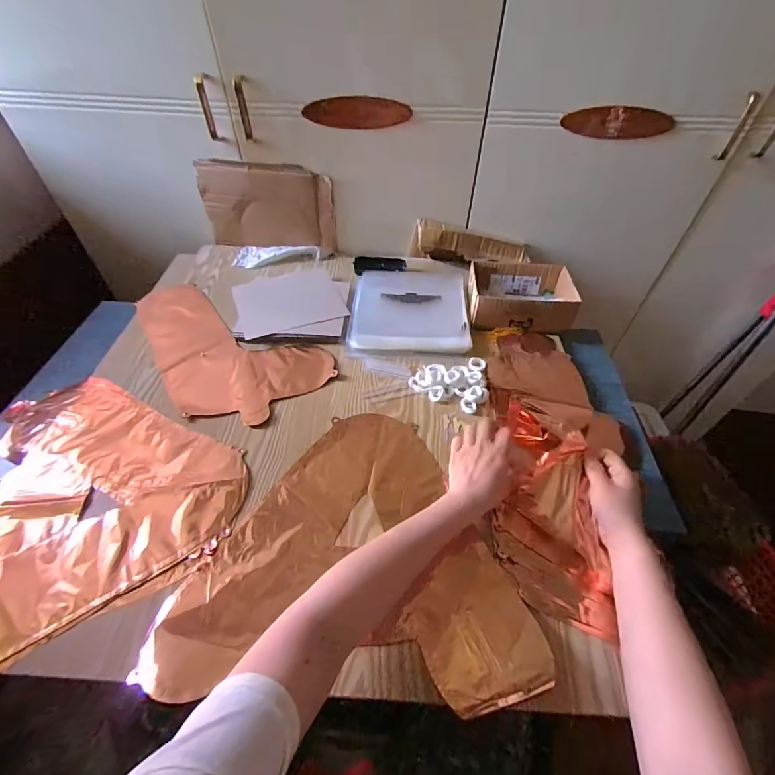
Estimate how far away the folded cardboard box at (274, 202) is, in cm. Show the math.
Edges: (202, 203), (334, 212)
Real size ≈ 27.8 cm
Size in pixels = √((334 - 202)² + (212 - 203)²) = 132 px
Focal length ≈ 390 px
Depth = focal length × real size / size in pixels = 390 × 27.8 / 132 = 82.1 cm
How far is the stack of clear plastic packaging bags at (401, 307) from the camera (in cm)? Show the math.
Edges: (351, 310), (467, 314)
Real size ≈ 22.2 cm
Size in pixels = √((467 - 351)² + (314 - 310)²) = 116 px
Depth = focal length × real size / size in pixels = 390 × 22.2 / 116 = 74.6 cm
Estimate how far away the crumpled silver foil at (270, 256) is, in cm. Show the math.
Edges: (234, 258), (320, 258)
Real size ≈ 19.0 cm
Size in pixels = 320 - 234 = 86 px
Depth = focal length × real size / size in pixels = 390 × 19.0 / 86 = 86.2 cm
